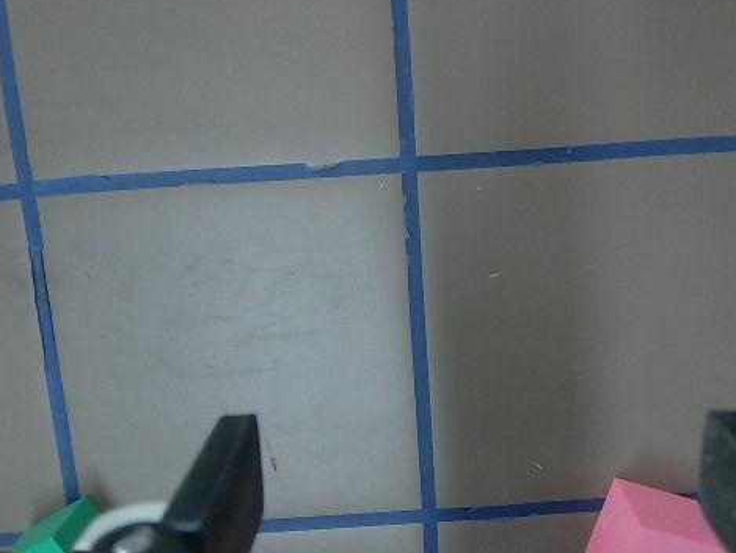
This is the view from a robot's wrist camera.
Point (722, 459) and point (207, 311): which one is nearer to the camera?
point (722, 459)
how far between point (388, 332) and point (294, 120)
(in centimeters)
~14.6 centimetres
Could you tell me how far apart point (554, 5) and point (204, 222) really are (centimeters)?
~25.1 centimetres
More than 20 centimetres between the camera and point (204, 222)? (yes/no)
yes
